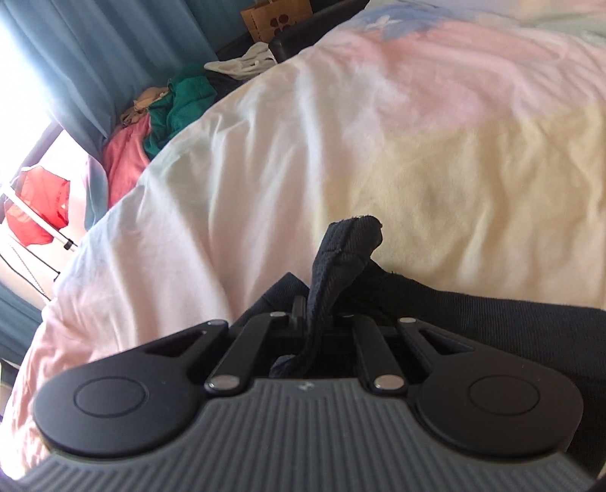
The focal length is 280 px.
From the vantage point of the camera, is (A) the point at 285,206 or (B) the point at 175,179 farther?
(B) the point at 175,179

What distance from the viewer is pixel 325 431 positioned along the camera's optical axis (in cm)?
4.3

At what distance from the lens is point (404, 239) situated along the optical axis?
0.183 m

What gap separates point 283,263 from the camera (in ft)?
0.676

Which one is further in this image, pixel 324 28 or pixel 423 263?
pixel 324 28

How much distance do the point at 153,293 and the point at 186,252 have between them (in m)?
0.050

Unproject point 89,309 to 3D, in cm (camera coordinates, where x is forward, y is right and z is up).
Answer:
(24.0, -24.8, -8.6)

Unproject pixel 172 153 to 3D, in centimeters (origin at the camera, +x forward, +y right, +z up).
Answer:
(34.5, -18.8, 11.1)

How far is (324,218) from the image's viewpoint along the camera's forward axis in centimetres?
21.7

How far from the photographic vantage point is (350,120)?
0.268 meters

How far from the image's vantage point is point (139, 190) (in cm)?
32.9

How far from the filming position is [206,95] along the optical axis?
31.39 inches

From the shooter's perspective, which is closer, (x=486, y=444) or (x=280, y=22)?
(x=486, y=444)

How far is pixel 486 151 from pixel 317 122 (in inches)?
6.81

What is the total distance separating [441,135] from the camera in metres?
0.214

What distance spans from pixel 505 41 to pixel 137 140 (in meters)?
1.117

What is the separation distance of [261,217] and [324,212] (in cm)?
5.5

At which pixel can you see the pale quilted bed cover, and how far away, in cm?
(379,151), 23.2 cm
